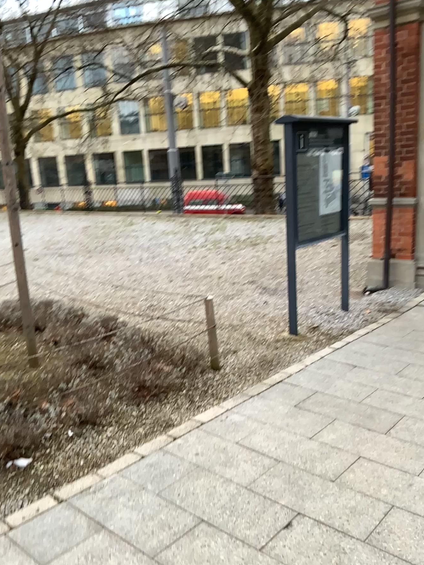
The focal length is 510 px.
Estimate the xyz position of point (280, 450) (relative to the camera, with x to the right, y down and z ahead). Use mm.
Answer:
(366, 900, 2706)

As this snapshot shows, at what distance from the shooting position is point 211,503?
2287 mm

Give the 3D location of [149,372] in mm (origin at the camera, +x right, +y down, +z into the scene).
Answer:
(-445, 635, 3592)

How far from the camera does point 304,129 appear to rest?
4707 mm

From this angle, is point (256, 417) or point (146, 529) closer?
point (146, 529)

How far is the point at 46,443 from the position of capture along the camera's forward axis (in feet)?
9.29

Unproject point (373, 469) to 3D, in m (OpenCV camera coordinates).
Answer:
(0.80, 0.93, 2.51)

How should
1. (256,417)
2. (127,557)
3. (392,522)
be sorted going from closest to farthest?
(127,557) < (392,522) < (256,417)

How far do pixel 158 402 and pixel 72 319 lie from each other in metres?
1.44

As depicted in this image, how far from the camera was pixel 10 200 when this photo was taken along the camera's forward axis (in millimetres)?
3616

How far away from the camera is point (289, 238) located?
4.65 meters

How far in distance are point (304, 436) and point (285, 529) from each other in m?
0.79

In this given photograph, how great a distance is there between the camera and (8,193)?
11.9 feet

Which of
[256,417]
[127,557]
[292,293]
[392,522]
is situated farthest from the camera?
[292,293]

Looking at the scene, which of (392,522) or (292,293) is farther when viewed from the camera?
(292,293)

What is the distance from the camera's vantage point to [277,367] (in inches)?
156

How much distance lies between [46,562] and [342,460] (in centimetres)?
146

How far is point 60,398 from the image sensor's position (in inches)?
126

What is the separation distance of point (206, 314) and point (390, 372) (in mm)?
1455

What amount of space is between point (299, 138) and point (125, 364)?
2.65m

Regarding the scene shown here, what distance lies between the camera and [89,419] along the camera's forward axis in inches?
125

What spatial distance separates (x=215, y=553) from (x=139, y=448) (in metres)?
0.96

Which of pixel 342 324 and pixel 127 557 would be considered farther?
pixel 342 324
